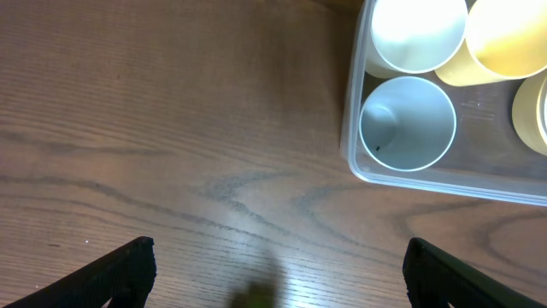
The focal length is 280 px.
- Relative to my gripper, is the yellow bowl at [531, 98] on the left or the right?
- Right.
